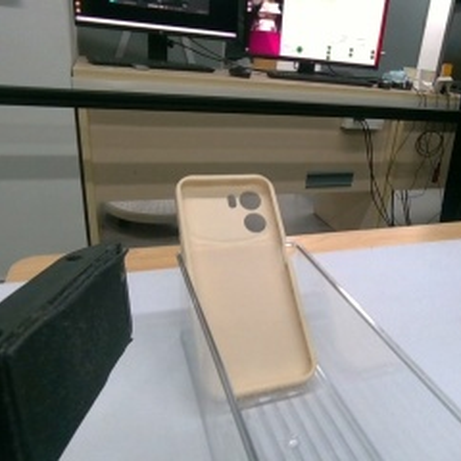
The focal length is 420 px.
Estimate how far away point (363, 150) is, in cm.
169.4
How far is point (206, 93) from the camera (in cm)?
137.2
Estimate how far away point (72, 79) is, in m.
1.194
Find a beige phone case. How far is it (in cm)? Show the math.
Position in the image: (233, 235)
Edge pixels: (217, 176), (268, 391)
Apparent size = √((268 - 217)² + (391 - 176)²) = 221 px
Physical size ≈ 16.8 cm
Distance = focal length × physical size / apparent size = 420 × 16.8 / 221 = 31.9 cm
